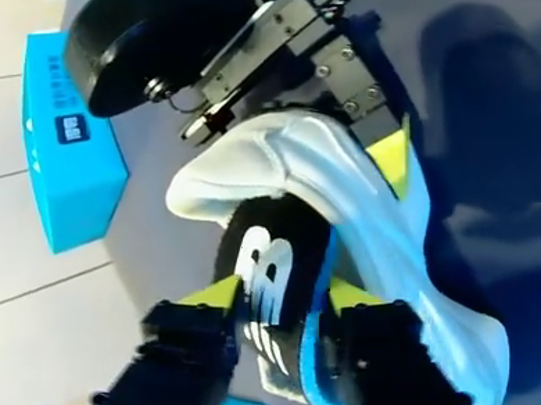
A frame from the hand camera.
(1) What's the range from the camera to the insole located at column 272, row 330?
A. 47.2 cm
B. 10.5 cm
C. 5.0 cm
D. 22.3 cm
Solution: B
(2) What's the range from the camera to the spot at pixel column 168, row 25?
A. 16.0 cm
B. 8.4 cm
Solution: B
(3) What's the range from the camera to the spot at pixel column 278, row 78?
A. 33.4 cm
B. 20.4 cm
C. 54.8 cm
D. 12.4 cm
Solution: B
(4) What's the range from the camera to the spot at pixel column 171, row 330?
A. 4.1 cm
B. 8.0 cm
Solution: B
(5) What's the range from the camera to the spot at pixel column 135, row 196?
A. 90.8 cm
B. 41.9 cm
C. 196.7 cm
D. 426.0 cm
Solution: B
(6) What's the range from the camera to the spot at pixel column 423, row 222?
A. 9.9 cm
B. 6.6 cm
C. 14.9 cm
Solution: C
